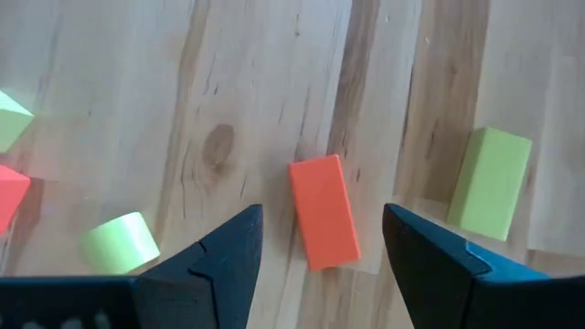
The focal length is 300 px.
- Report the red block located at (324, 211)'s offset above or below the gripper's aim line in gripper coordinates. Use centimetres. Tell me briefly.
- Go 3 cm down.
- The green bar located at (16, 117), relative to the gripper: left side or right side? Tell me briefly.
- I'd say left.
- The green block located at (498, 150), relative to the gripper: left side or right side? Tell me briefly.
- I'd say right.
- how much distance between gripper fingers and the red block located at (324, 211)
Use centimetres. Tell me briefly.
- roughly 6 cm
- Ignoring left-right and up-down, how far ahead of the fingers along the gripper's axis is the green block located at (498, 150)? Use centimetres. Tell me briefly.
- The green block located at (498, 150): 7 cm.
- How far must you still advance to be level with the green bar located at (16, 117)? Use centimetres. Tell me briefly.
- 7 cm more.
